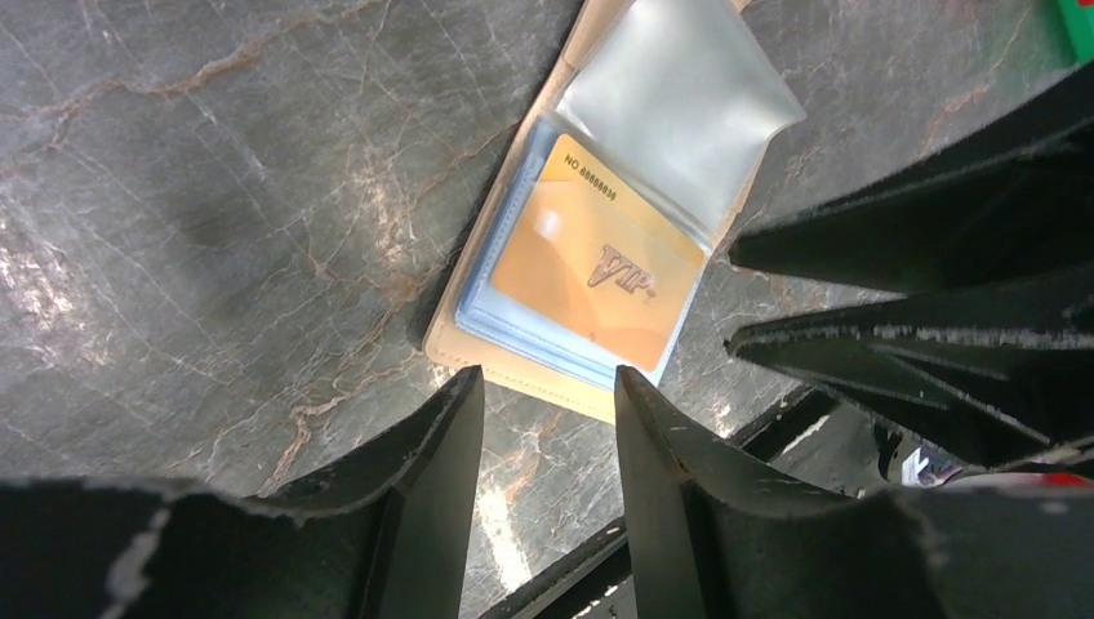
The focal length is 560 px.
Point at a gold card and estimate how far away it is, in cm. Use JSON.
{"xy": [597, 267], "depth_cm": 19.3}
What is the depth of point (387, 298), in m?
0.17
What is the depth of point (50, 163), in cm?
11.8
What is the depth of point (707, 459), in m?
0.09
